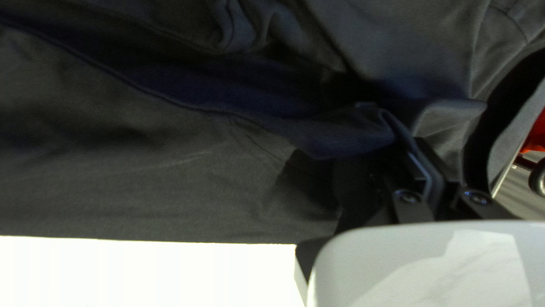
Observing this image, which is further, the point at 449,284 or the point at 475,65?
the point at 475,65

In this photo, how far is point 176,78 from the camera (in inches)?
5.79

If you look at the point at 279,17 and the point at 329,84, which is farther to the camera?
the point at 329,84

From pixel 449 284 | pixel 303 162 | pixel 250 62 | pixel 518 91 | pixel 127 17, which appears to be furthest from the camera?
pixel 518 91

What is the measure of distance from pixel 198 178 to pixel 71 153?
6.1 centimetres

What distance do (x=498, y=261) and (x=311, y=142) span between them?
0.313ft

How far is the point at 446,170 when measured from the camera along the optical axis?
0.132 m

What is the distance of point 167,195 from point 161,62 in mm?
71

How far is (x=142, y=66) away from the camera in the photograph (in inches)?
5.62

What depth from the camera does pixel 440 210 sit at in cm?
11.8

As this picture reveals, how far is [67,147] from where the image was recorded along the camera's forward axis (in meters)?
0.140

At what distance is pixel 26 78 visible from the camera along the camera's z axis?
0.419ft

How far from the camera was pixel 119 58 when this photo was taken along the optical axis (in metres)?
0.138

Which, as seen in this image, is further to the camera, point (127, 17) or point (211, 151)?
point (211, 151)

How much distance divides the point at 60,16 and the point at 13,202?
0.088 metres

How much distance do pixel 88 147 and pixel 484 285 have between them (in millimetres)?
155

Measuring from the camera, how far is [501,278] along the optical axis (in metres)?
0.064

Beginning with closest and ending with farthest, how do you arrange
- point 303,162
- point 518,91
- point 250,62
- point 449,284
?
point 449,284 → point 250,62 → point 303,162 → point 518,91

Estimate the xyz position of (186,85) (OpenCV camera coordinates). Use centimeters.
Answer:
(-4.3, -3.7, 14.8)

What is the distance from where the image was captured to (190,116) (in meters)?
0.153

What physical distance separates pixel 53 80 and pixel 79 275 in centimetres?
11.0

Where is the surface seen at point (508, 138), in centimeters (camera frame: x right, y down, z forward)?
(18.6, -1.8, 24.3)

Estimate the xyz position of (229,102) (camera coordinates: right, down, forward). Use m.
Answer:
(-0.023, -0.030, 0.157)
